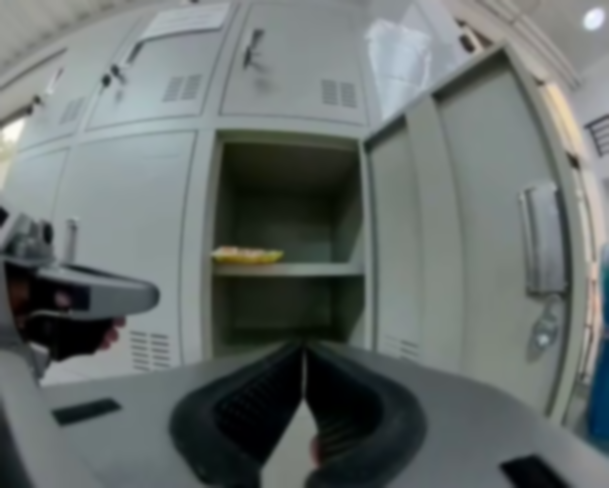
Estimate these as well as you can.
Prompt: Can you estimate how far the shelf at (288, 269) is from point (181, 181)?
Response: 21.5 centimetres

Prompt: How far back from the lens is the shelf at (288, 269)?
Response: 33.7 centimetres

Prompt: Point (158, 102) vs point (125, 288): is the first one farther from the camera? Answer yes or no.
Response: yes

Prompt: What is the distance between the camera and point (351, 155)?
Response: 40.1 centimetres

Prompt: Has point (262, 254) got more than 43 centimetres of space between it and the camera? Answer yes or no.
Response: no

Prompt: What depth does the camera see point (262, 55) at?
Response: 31.5 centimetres

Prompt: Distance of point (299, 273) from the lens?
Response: 33.8 centimetres

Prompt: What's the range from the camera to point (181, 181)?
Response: 27.4 centimetres

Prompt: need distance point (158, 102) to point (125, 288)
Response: 34.2 centimetres

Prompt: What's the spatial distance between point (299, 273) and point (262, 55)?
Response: 42.6 centimetres

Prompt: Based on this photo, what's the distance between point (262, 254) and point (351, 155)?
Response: 27.0 centimetres

